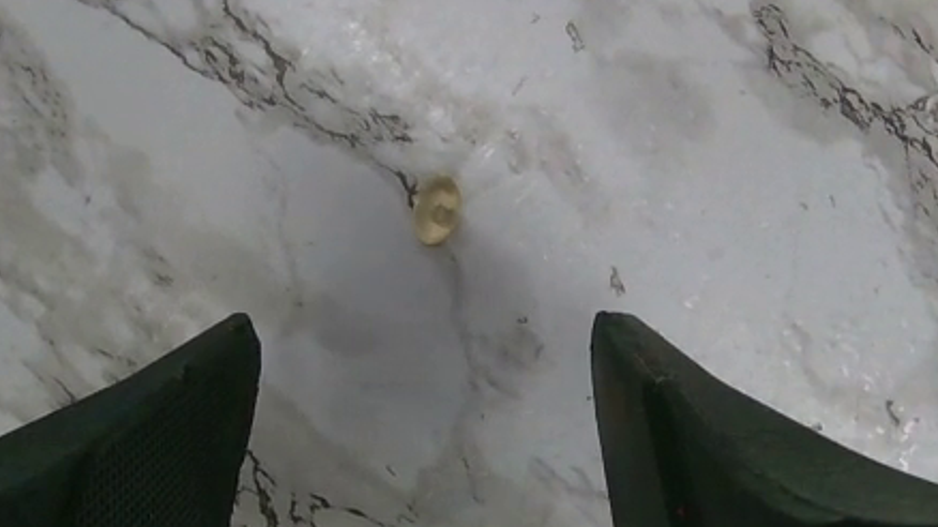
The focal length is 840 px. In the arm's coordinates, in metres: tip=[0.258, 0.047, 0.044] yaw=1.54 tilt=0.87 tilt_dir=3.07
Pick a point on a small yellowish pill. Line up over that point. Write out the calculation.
Small yellowish pill: at (437, 208)
Where the gripper would land: (424, 313)
Gap right in the picture ≈ 0.003 m
Gap up in the picture ≈ 0.022 m
Picture right, in the arm's axes = (cos(yaw), sin(yaw)) = (cos(1.54), sin(1.54)) = (0.031, 1.000)
Picture up, in the arm's axes = (-sin(yaw), cos(yaw)) = (-1.000, 0.031)
Move = gap right × picture right + gap up × picture up = 0.003 × (0.031, 1.000) + 0.022 × (-1.000, 0.031) = (-0.022, 0.004) m
New position = tip + move = (0.258, 0.047) + (-0.022, 0.004) = (0.236, 0.051) m
Distance to move = √((-0.022)² + 0.004²) = 0.022 m
Already lined up (within 0.02 m)? 0.022 ≥ 0.02, so no
